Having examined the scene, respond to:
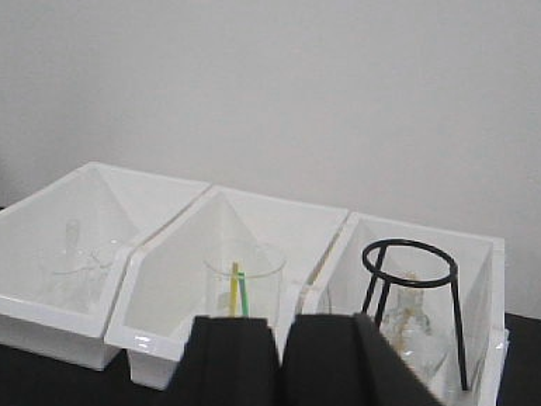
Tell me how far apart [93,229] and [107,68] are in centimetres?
19.7

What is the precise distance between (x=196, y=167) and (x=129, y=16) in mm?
193

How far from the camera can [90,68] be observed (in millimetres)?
843

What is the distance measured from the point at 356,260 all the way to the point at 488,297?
5.47 inches

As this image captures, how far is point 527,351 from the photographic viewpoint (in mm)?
709

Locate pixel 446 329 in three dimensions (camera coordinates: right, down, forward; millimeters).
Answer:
(159, 114, 627)

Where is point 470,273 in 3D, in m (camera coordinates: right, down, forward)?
(0.201, 0.071, 0.698)

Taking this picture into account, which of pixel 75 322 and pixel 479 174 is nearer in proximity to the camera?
pixel 75 322

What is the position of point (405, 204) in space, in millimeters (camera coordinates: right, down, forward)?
(151, 2, 771)

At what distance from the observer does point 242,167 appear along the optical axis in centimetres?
82.2

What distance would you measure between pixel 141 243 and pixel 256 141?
22.7cm

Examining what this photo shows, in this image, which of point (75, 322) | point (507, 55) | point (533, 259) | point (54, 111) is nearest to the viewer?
point (75, 322)

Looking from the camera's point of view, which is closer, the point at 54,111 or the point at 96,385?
the point at 96,385

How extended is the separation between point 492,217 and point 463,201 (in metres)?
0.04

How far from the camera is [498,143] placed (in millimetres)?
716

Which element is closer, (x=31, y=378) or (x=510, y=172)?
(x=31, y=378)

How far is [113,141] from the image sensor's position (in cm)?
86.8

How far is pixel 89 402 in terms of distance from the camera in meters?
0.60

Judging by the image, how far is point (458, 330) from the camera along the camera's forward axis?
61.6cm

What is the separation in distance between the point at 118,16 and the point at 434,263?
1.506 feet

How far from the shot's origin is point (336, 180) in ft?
2.59

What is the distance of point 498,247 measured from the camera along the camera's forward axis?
674 millimetres

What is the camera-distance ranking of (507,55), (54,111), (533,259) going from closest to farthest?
(507,55), (533,259), (54,111)
